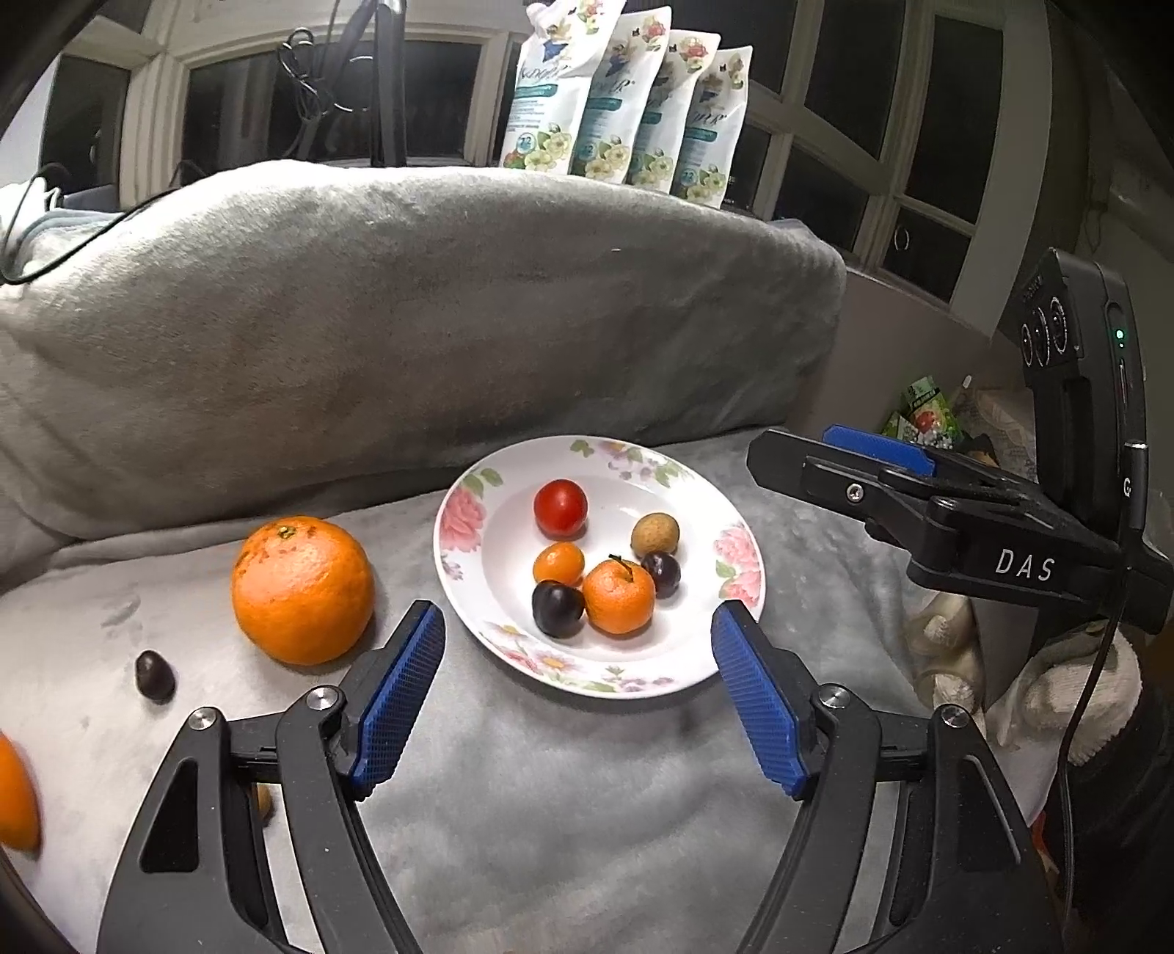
In actual dimensions, is the small orange seen at (617, 591) or the big orange seen at (303, 581) shorter in length? Answer: the small orange
Can you tell me if the small orange seen at (617, 591) is right or left of the big orange seen at (303, 581) in this shot? Answer: right
Compared with the big orange seen at (303, 581), which side is the floral white plate seen at (486, 538) on in the image, left or right? Answer: right
Which is it for the floral white plate seen at (486, 538) to reach the big orange seen at (303, 581): farther from the camera, or closer to it? Answer: closer
